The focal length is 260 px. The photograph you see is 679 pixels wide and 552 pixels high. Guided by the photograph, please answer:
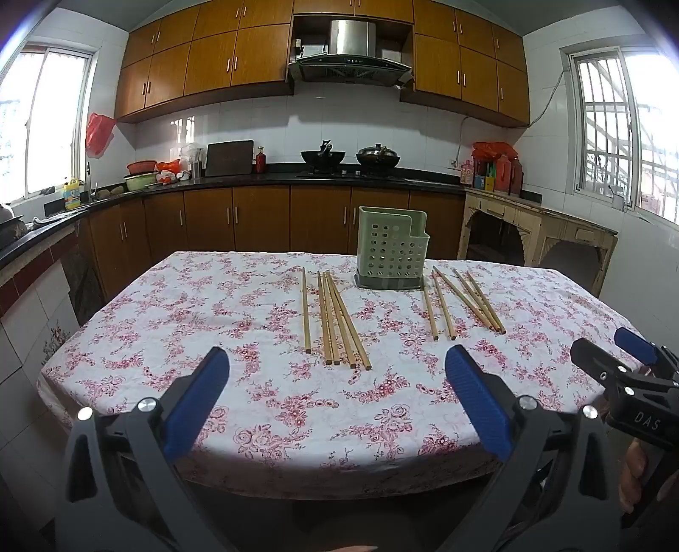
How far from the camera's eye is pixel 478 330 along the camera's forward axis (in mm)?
371

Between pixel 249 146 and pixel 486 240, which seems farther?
pixel 249 146

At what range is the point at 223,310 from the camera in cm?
38.7

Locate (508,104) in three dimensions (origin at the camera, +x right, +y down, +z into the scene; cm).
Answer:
(140.3, -142.8, 145.0)

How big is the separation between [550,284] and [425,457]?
0.66m

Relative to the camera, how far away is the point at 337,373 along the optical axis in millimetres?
286

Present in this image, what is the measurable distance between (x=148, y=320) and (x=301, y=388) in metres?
0.28

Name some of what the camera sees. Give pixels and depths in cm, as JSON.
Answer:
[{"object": "floral-cloth table", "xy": [276, 408], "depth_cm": 23.2}, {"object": "worn cream side table", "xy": [535, 225], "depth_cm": 88.4}, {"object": "green perforated utensil holder", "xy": [391, 249], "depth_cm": 46.0}]

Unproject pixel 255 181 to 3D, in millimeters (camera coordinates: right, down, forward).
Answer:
(-520, -596, 1500)

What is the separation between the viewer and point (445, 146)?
1949 mm

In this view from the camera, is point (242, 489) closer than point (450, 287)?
Yes

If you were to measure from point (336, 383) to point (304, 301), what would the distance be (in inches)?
7.29

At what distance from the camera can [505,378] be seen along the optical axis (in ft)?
0.88

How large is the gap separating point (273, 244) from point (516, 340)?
1.55 metres

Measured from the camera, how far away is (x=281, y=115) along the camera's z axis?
1.81 metres

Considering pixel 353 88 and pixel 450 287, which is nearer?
pixel 450 287

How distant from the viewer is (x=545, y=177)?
58.57 inches

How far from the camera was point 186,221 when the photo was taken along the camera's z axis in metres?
1.56
